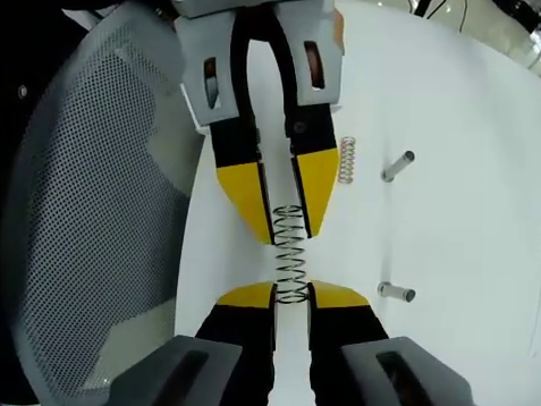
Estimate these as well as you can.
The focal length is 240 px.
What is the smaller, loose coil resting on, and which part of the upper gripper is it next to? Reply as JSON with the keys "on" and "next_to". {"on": "white surface", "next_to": "right yellow-tipped jaw"}
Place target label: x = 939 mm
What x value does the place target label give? 939 mm
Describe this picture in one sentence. Two grippers with yellow-tipped jaws hold a metal spring between them above a white surface, where a smaller spring and two metal pins also sit.
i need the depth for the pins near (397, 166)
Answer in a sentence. From the lens, the pins near (397, 166) is about 21.5 cm away.
